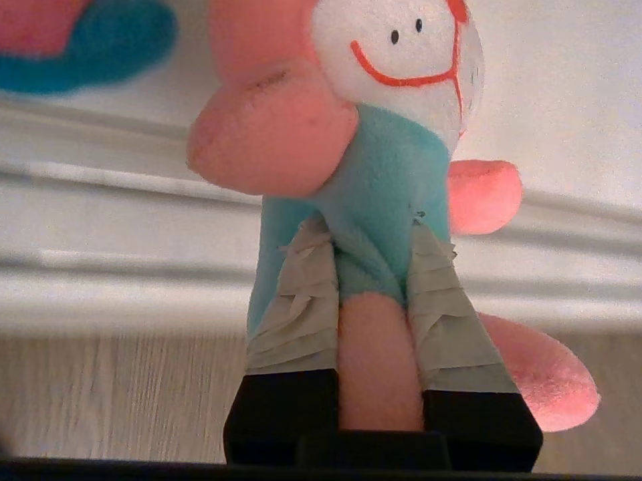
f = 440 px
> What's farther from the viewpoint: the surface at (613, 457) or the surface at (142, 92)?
the surface at (613, 457)
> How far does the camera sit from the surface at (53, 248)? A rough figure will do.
226 millimetres
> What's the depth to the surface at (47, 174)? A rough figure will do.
220 millimetres
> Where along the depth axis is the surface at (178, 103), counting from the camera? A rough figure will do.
236 millimetres
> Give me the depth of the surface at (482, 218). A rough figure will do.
179 millimetres
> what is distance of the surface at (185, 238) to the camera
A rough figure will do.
255 millimetres
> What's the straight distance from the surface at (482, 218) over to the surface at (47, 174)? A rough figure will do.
211 millimetres
